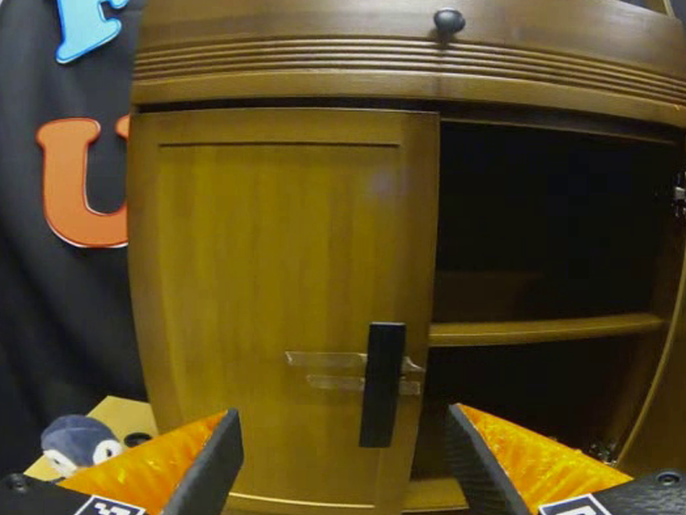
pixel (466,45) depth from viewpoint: 28.5 cm
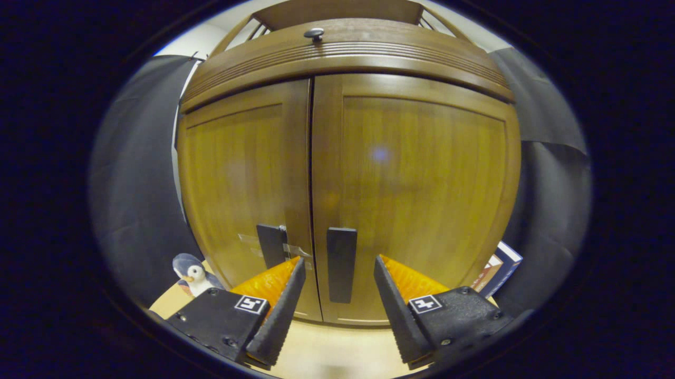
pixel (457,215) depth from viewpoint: 16.3 cm
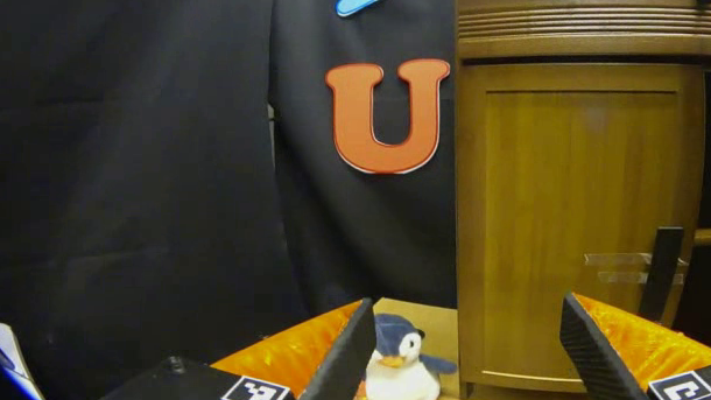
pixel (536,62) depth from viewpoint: 30.8 cm
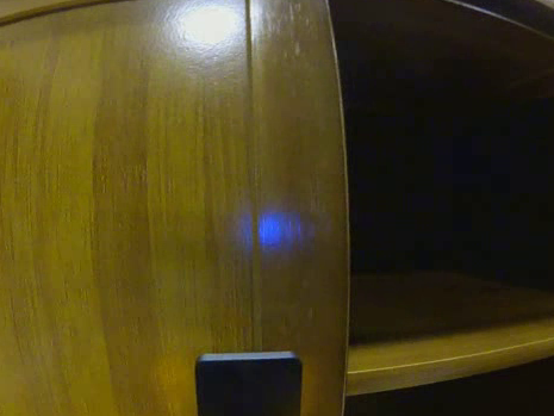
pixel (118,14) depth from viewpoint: 12.2 cm
